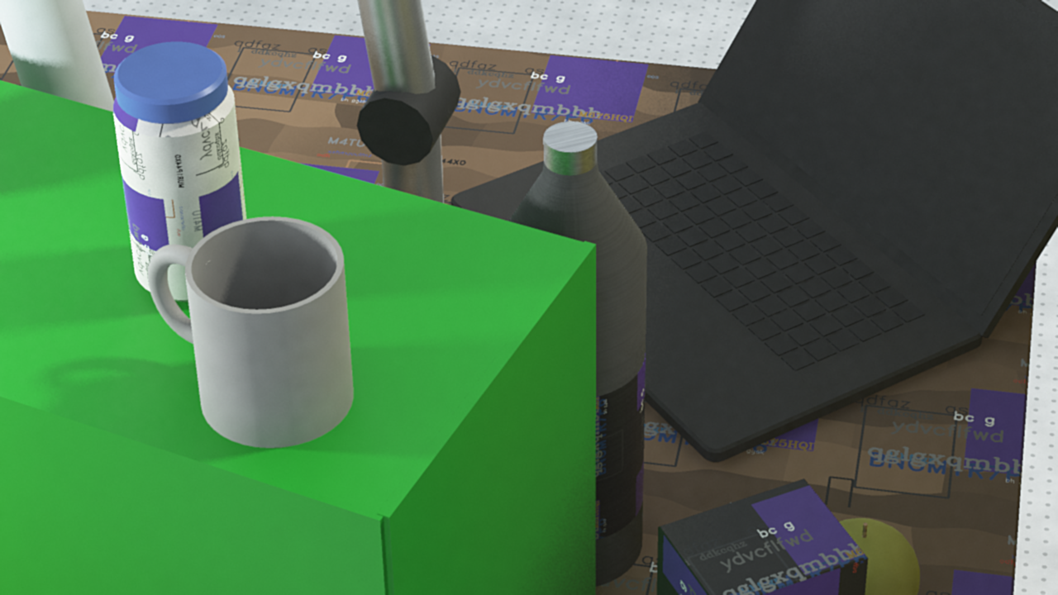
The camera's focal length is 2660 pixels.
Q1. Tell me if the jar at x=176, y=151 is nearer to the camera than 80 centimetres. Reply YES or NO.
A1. NO

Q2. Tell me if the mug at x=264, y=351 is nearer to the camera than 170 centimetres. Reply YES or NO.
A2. YES

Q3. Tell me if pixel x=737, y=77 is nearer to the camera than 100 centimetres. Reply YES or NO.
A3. NO

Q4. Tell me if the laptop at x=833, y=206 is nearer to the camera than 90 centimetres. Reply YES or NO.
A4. NO

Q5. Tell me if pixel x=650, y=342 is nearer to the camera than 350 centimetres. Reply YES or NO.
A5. YES

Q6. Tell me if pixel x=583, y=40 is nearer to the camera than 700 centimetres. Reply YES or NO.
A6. YES

